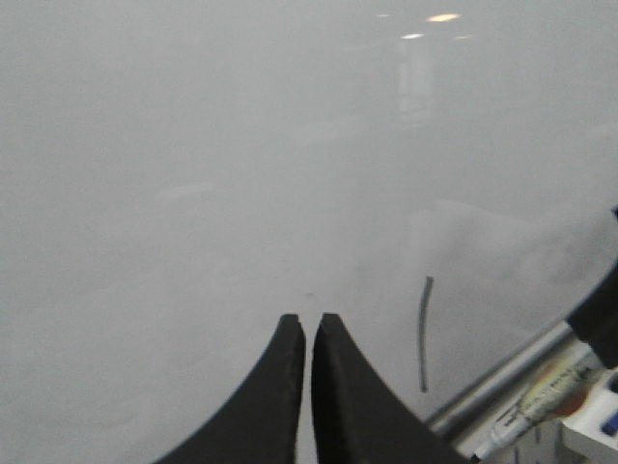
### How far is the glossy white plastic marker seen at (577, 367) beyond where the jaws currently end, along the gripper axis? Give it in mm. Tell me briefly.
Still 115 millimetres.

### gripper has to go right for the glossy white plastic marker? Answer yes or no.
Yes.

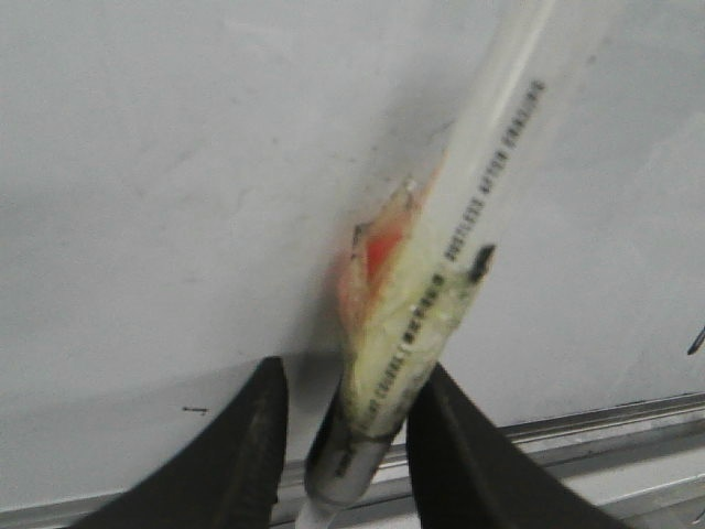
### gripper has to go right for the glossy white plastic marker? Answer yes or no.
Yes.

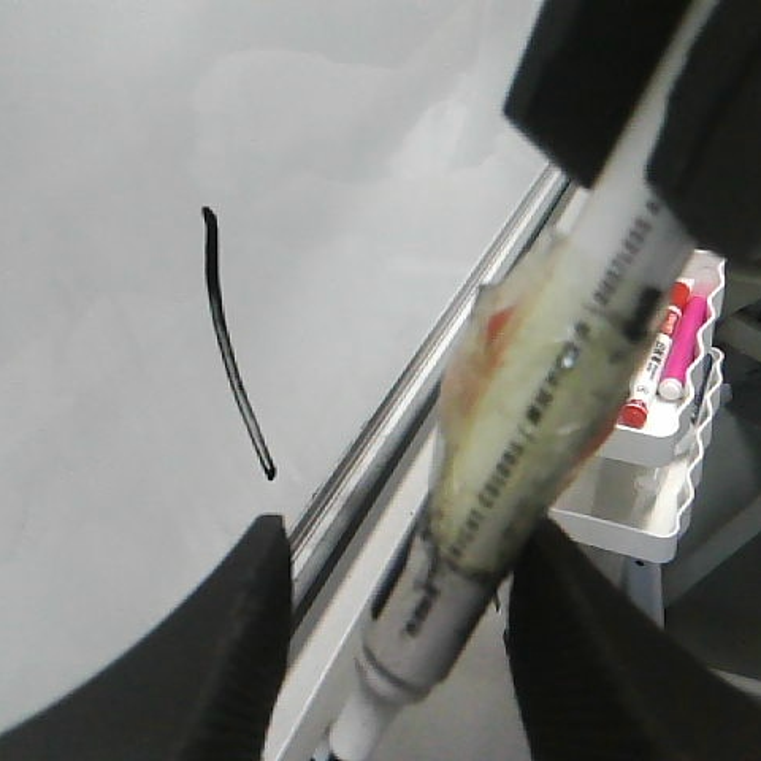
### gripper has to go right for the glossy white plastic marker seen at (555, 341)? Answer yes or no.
Yes.

